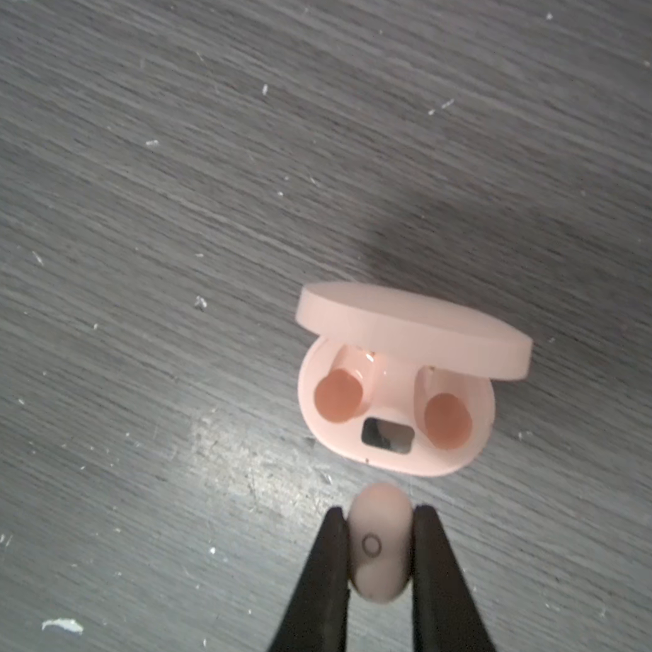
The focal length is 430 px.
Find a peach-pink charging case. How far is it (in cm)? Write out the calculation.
Pixel: (401, 429)
Edge pixels: (305, 357), (494, 404)
Size in the image = √((494 - 305)² + (404 - 357)²) = 195 px
Actual size ≈ 5.8 cm
Distance = focal length × actual size / size in the image = 430 × 5.8 / 195 = 12.8 cm
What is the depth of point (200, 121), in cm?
14.4
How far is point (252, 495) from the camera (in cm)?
15.0
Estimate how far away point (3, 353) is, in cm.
15.4
